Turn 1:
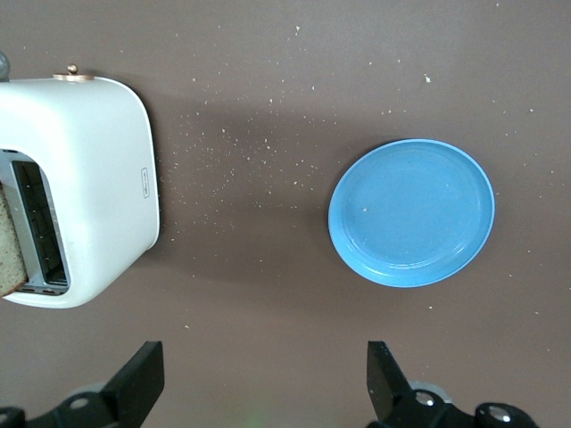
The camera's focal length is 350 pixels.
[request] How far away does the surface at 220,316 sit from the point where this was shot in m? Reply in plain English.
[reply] About 0.546 m.
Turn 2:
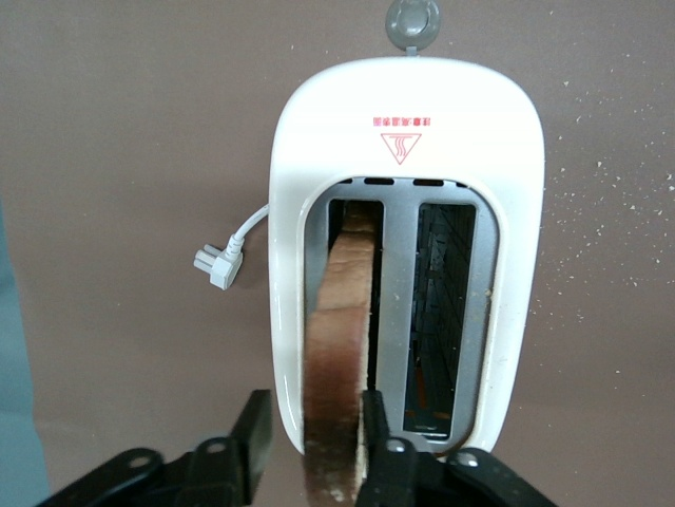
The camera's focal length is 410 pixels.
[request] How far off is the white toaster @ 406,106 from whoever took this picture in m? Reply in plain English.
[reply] Somewhere near 0.168 m.
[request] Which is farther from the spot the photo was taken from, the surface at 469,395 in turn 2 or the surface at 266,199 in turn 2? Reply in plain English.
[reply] The surface at 266,199 in turn 2, by depth.
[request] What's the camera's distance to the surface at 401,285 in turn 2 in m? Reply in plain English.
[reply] Approximately 0.198 m.
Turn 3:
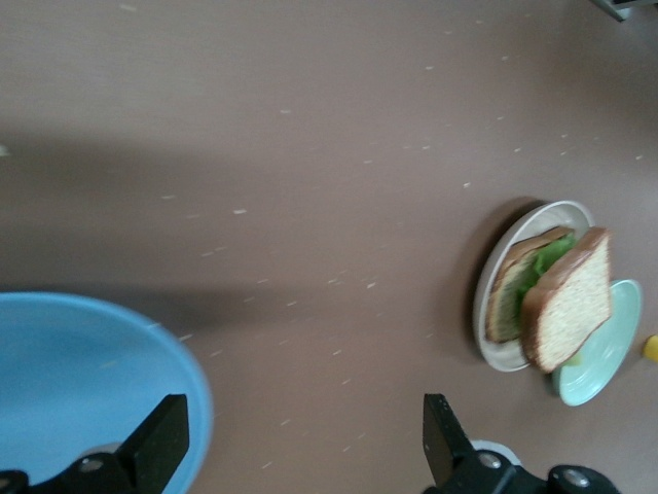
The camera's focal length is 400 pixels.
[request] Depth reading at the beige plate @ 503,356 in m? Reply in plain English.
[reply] Roughly 0.457 m from the viewpoint.
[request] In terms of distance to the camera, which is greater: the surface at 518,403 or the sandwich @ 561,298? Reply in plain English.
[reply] The surface at 518,403, I'd say.
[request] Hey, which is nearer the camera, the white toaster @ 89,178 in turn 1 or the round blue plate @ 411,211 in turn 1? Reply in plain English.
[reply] I'd say the white toaster.
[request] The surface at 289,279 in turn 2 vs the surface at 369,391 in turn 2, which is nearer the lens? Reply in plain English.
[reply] Should be the surface at 369,391 in turn 2.
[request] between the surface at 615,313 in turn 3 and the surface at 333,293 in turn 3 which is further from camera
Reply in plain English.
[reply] The surface at 615,313 in turn 3, I'd say.
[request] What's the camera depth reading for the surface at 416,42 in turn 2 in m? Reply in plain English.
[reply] About 0.181 m.
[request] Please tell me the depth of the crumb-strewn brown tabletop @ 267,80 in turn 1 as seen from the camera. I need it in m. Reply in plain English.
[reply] Depth: 0.401 m.
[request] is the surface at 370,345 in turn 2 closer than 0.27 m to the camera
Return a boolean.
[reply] true
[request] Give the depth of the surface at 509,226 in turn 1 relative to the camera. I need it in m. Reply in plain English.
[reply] It's about 0.441 m away.
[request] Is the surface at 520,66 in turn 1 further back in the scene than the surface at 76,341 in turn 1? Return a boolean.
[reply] false
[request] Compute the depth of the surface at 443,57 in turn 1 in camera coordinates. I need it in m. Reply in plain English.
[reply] The surface at 443,57 in turn 1 sits about 0.373 m away.
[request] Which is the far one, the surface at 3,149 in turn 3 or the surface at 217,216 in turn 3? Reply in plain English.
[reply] The surface at 217,216 in turn 3 is deeper.
